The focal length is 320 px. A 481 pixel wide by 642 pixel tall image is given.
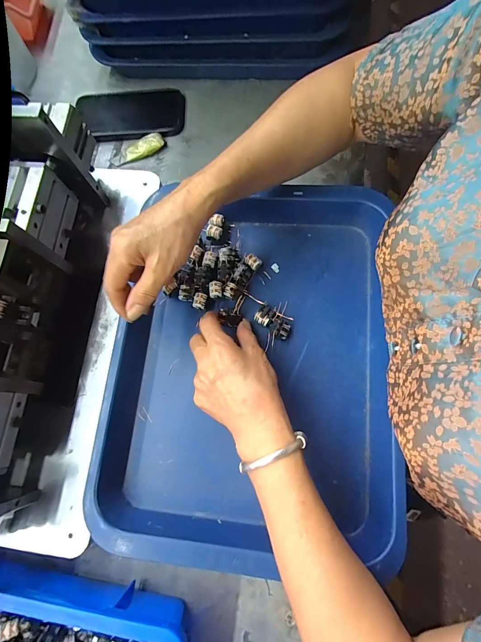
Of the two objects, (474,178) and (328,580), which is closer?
(474,178)

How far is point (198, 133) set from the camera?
498 mm

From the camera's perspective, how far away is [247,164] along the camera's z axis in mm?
285

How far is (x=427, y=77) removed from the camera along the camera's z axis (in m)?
0.225

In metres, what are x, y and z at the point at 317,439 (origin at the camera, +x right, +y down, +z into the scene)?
(0.078, 0.120, 0.328)

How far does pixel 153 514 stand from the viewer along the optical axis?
32.2 cm

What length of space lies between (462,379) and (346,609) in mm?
160

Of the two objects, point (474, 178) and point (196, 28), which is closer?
point (474, 178)

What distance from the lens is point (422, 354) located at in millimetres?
218

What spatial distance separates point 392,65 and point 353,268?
18.7cm

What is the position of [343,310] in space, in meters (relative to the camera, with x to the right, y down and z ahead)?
(0.118, -0.012, 0.370)

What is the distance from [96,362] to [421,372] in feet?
1.053

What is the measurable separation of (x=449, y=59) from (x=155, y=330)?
34.0 centimetres

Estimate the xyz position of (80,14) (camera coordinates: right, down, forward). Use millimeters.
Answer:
(-218, -415, 442)

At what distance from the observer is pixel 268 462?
249mm

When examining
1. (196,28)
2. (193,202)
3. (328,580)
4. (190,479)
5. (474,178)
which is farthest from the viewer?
(196,28)

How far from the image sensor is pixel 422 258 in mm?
203

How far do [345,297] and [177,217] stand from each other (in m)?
0.211

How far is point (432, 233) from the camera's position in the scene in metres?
0.195

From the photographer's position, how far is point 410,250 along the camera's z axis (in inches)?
8.19

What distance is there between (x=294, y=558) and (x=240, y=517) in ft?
0.330

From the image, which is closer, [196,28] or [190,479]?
[190,479]

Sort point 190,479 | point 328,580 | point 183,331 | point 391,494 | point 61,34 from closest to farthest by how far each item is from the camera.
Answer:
point 328,580 < point 391,494 < point 190,479 < point 183,331 < point 61,34
